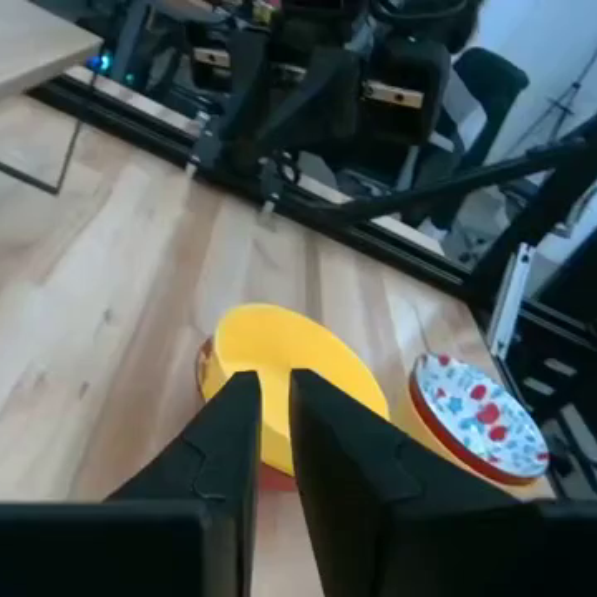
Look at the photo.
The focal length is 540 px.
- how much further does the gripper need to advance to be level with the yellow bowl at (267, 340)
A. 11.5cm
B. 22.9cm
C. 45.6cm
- B. 22.9cm
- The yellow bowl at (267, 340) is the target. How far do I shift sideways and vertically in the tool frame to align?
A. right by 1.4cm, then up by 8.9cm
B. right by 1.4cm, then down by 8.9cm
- B. right by 1.4cm, then down by 8.9cm
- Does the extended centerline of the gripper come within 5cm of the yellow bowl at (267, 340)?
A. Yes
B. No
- B. No
